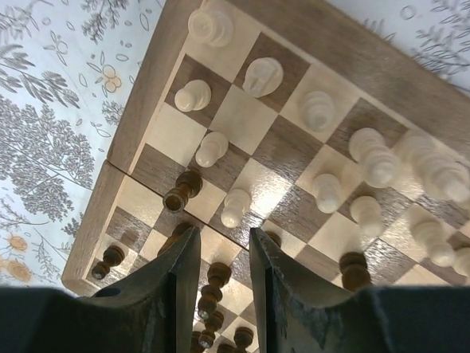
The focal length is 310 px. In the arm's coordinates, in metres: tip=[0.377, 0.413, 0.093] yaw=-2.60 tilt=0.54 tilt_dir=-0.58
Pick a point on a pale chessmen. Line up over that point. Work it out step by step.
Pale chessmen: pixel (379, 165)
Spot straight below the gripper: (238, 204)
Gap right in the picture ≈ 0.065 m
Gap up in the picture ≈ 0.037 m
Picture right, in the arm's axes = (cos(yaw), sin(yaw)) = (cos(-2.60), sin(-2.60)) = (-0.857, -0.516)
Picture up, in the arm's axes = (-sin(yaw), cos(yaw)) = (0.516, -0.857)
Move = gap right · picture right + gap up · picture up = 0.065 · (-0.857, -0.516) + 0.037 · (0.516, -0.857) = (-0.037, -0.065) m
New position = tip + move = (0.377, 0.413) + (-0.037, -0.065) = (0.340, 0.348) m
Length of the move = √((-0.037)² + (-0.065)²) = 0.075 m
Already lined up (within 0.02 m)? 0.075 ≥ 0.02, so no
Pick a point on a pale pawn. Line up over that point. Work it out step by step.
Pale pawn: pixel (193, 97)
Spot straight below the gripper: (238, 204)
Gap right in the picture ≈ -0.021 m
Gap up in the picture ≈ 0.060 m
Picture right, in the arm's axes = (cos(yaw), sin(yaw)) = (cos(-2.60), sin(-2.60)) = (-0.857, -0.516)
Picture up, in the arm's axes = (-sin(yaw), cos(yaw)) = (0.516, -0.857)
Move = gap right · picture right + gap up · picture up = -0.021 · (-0.857, -0.516) + 0.060 · (0.516, -0.857) = (0.049, -0.041) m
New position = tip + move = (0.377, 0.413) + (0.049, -0.041) = (0.426, 0.372) m
Length of the move = √(0.049² + (-0.041)²) = 0.064 m
Already lined up (within 0.02 m)? 0.064 ≥ 0.02, so no
